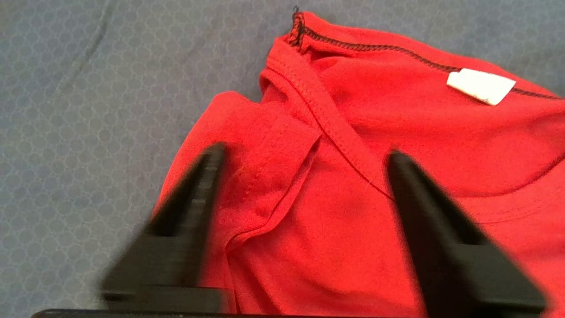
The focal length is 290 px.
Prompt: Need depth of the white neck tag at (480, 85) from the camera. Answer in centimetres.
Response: about 15.7 cm

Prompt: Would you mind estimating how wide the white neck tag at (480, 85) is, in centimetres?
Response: about 1.5 cm

